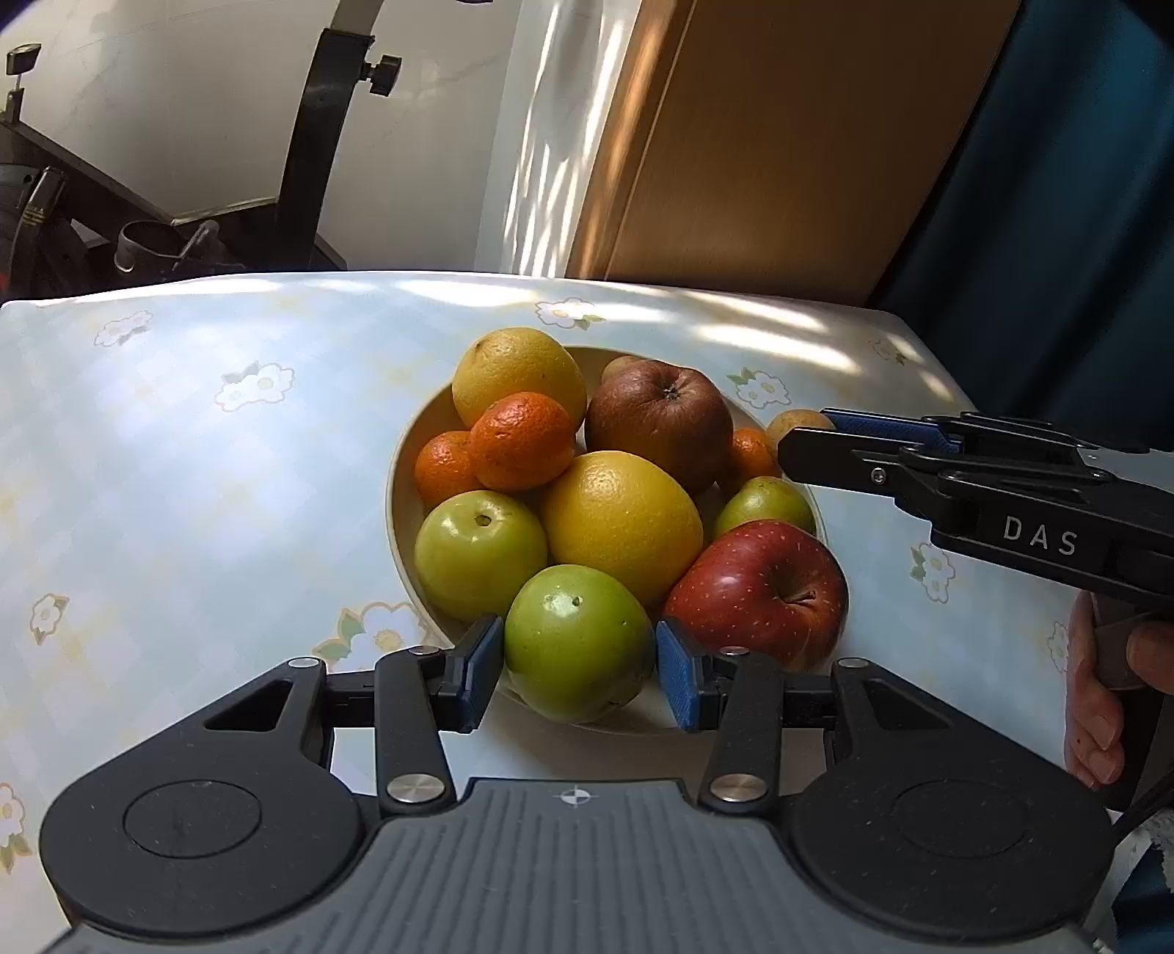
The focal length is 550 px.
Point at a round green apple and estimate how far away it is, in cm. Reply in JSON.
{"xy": [580, 650], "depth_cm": 13.4}
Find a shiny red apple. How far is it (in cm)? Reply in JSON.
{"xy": [764, 588], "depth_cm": 16.8}
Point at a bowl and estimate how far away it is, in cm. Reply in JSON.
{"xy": [646, 713], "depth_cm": 18.1}
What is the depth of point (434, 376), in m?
0.285
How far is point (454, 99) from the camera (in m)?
0.732
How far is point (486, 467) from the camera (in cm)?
19.1
